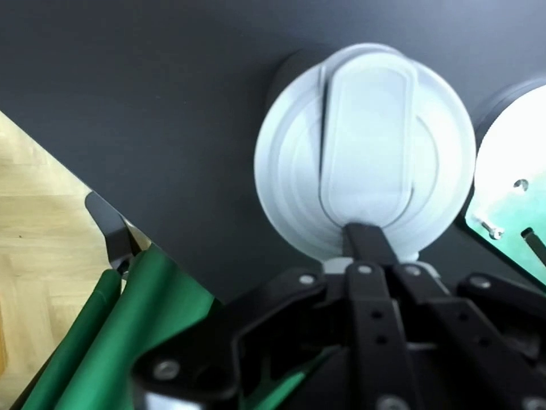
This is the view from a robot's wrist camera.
Quick check: how far is the spot at x=381, y=197 from the spot at x=91, y=222 (cm)? No need to be exact. Format: JSON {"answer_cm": 122}
Say the depth of the spot at x=110, y=213. Give it in cm. No need to be exact. Format: JSON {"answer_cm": 121}
Judge whether the spot at x=15, y=69 lies more than 20 cm away from the camera. Format: JSON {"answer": true}
From the camera's point of view, how much farther is the spot at x=110, y=336 than the spot at x=178, y=106 (cm)? No need to be exact. Format: JSON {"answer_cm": 20}
